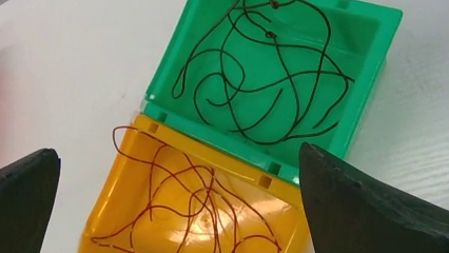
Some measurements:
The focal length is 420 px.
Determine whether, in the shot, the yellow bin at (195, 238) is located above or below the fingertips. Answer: below
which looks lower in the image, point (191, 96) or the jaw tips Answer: the jaw tips
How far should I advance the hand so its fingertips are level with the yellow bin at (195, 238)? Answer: 5.1 centimeters
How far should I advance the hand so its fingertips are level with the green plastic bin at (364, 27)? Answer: 12.7 centimeters
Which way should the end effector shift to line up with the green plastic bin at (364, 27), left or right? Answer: right
